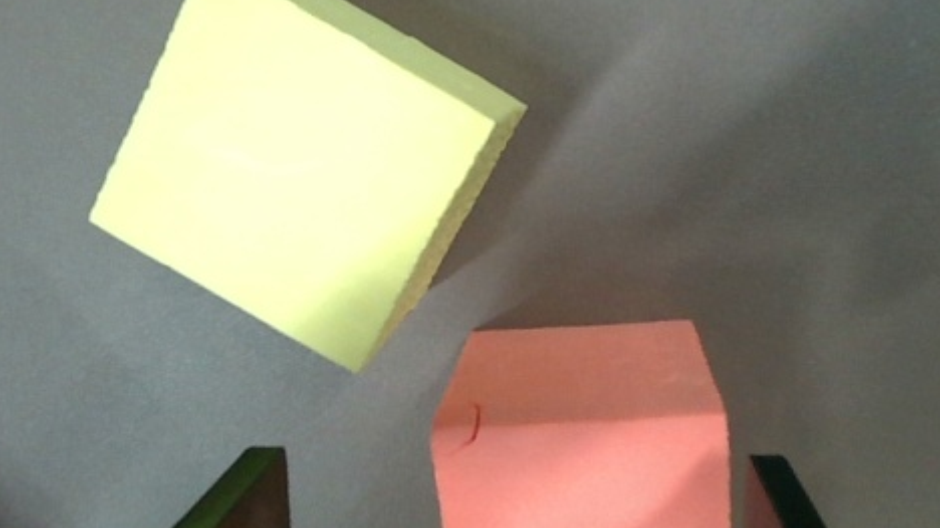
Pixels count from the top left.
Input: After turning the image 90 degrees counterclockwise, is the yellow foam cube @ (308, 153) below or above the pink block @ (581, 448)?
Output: below
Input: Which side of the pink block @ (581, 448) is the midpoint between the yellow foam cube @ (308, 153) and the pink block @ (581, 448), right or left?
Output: left
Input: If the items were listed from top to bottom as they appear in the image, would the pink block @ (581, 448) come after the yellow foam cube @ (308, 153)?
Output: yes
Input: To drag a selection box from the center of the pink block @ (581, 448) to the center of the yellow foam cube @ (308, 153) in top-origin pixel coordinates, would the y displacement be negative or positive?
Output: negative
